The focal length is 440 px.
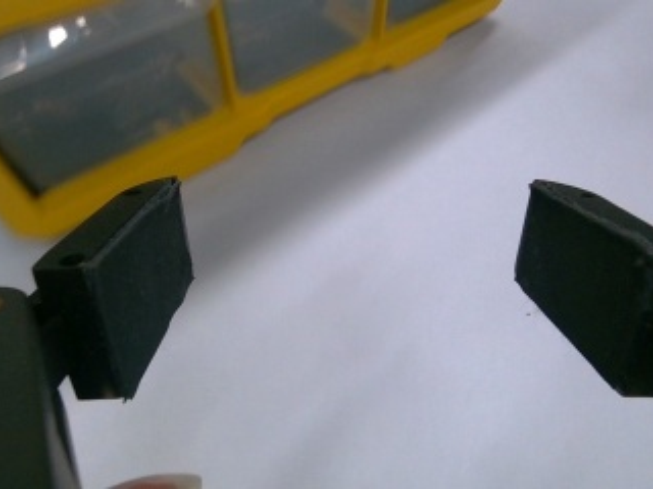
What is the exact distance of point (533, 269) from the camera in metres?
0.10

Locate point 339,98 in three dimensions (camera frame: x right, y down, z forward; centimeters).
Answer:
(1.0, -10.4, 31.6)

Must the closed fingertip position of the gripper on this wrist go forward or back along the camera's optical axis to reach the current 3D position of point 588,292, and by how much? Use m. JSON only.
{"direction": "back", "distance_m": 0.023}

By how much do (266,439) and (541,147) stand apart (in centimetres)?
24.6

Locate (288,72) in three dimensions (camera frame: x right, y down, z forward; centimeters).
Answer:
(-2.4, -11.0, 28.3)

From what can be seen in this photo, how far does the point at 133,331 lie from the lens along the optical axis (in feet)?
0.27

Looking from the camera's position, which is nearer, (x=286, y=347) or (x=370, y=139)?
(x=286, y=347)

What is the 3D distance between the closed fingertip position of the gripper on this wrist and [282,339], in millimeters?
119

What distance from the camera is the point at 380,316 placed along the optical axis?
0.22m

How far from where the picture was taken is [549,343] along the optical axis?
214mm

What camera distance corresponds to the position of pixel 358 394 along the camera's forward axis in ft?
0.65

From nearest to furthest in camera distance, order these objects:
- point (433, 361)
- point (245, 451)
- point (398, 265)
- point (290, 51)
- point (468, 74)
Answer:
point (245, 451), point (433, 361), point (398, 265), point (290, 51), point (468, 74)

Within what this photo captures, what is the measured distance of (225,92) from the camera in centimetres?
26.0

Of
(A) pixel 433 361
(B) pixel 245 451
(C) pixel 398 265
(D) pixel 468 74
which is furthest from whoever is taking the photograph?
(D) pixel 468 74

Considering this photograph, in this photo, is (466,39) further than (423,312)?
Yes

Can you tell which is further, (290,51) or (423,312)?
(290,51)

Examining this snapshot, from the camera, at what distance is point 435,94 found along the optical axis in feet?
1.05

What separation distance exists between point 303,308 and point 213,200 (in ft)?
0.29

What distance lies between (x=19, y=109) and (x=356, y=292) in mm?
175

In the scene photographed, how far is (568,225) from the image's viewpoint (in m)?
0.09

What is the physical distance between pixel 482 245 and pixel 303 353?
116mm

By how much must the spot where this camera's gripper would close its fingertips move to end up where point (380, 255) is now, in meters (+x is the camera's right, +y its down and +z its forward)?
(0.024, 0.011, 0.133)

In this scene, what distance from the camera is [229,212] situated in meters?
0.26

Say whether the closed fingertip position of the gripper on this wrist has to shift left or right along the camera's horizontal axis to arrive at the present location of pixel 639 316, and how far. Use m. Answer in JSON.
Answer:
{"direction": "right", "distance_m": 0.047}

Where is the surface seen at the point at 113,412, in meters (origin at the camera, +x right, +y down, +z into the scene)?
(-0.093, 0.073, 0.192)

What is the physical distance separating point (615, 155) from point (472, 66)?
0.12 metres

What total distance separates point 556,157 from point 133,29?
25.5 centimetres
